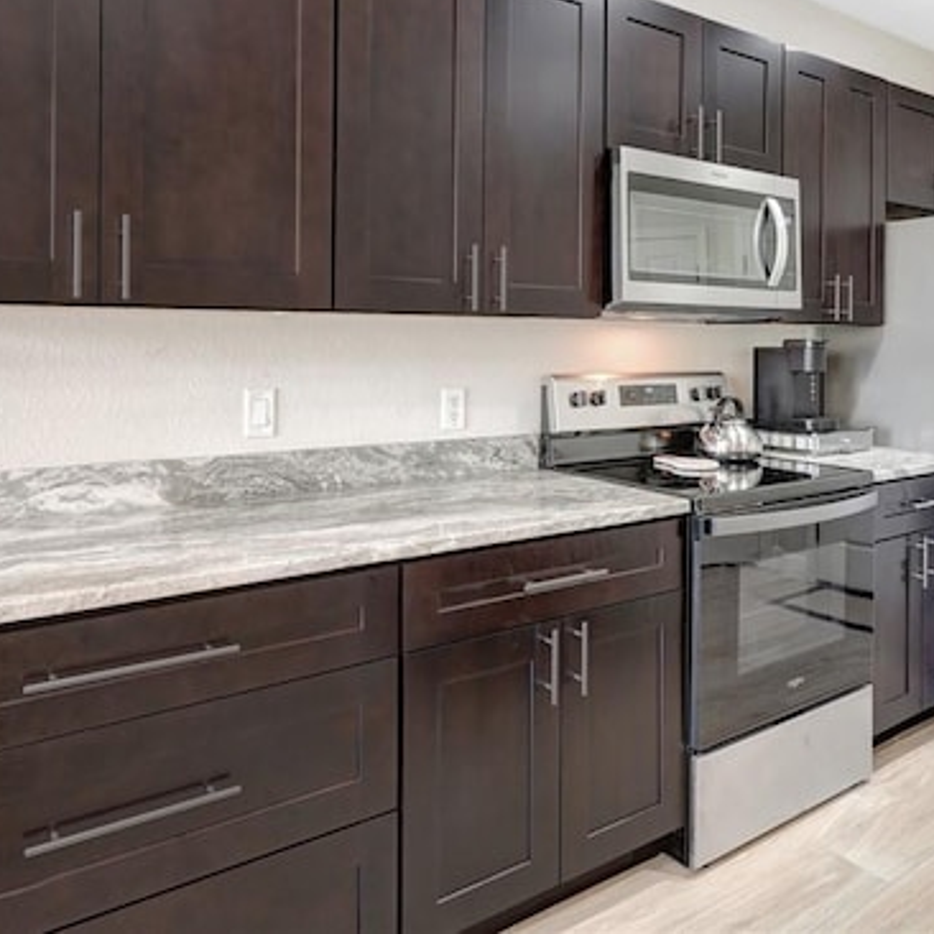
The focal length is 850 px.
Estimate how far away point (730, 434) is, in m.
2.846
